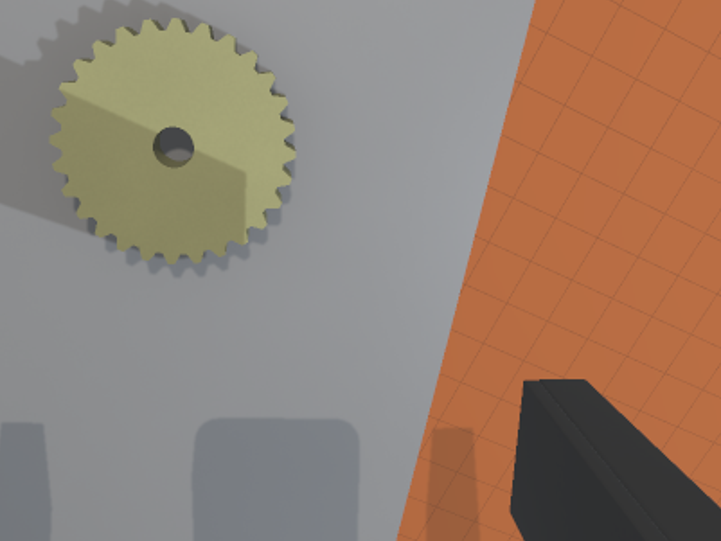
1. What distance is the gear at pixel [135, 160] from the camera at (inches)? No need to be exact.
6
2. Work out how far pixel [36, 468] is from the camera's viewpoint. Give it in inches. No need to be exact.
7
3. Which sits in front relative to the camera, pixel [195, 234] or pixel [682, 259]?
pixel [195, 234]
4. For this image, is pixel [590, 378] less than 17 inches away from the camera?
yes
5. Please report the distance between the lens and pixel [169, 62]. Give it in inches. No need to be exact.
6
6. What's the straight distance from pixel [36, 468] over to the gear at pixel [135, 160] (inches)? No need to be exact.
4
